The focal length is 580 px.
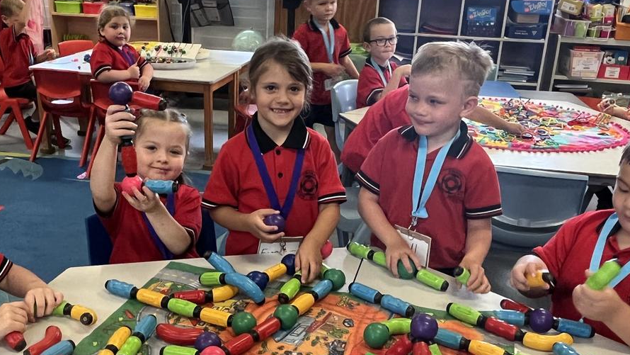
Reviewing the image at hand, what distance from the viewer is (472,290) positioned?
1.43 m

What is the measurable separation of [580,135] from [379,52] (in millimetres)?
1101

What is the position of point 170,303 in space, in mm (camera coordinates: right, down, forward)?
(-317, 275, 1254)

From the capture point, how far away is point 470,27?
5.33 m

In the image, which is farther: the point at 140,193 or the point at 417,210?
the point at 417,210

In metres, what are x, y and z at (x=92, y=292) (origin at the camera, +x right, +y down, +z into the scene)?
(-0.52, 0.27, 1.33)

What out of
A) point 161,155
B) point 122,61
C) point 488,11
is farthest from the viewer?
point 488,11

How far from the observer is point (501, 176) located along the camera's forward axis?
222 centimetres

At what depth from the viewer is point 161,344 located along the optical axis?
3.86 feet

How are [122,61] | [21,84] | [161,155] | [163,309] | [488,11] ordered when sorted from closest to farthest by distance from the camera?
[163,309]
[161,155]
[122,61]
[21,84]
[488,11]

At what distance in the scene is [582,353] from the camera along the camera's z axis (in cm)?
124

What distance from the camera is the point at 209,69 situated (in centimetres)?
405

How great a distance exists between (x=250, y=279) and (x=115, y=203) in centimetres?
54

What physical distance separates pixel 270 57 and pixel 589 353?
1121 mm

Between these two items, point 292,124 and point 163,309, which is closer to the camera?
point 163,309

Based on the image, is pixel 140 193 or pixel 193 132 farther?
pixel 193 132

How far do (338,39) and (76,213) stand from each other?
202 cm

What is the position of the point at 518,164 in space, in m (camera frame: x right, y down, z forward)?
(0.83, -0.06, 2.40)

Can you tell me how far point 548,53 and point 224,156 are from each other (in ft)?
15.1

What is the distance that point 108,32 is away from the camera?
3433mm

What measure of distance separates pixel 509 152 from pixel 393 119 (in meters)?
0.59

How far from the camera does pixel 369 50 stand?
3.30m

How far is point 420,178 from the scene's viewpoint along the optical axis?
1669 millimetres
